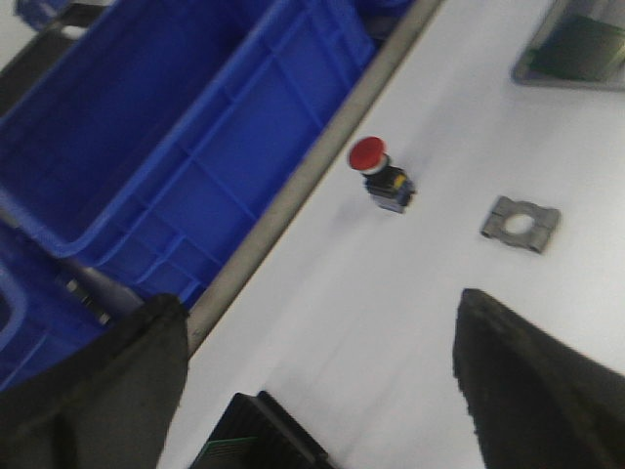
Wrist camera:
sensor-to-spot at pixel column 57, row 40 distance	113.7cm
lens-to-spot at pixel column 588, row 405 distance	6.5cm
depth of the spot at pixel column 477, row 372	10.2cm
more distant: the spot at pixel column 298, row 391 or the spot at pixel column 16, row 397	the spot at pixel column 298, row 391
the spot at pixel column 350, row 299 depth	43.7cm
